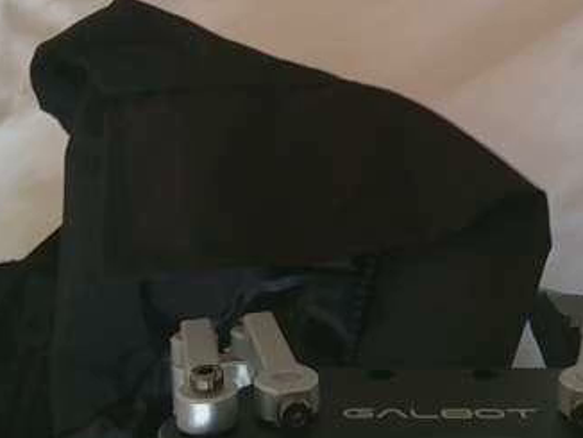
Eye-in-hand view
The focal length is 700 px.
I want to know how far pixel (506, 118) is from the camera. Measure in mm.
roughly 331 mm
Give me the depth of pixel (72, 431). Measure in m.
roughly 0.276 m
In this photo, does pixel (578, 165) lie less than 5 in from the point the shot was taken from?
no
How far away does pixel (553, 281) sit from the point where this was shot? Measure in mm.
roughly 269 mm
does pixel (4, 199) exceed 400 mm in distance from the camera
yes
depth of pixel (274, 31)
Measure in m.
roughly 0.510 m
